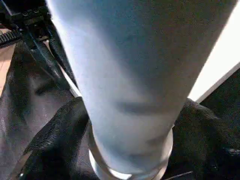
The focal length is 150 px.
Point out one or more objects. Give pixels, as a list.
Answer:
- tube (131, 75)

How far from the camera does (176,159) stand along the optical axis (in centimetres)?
14.8
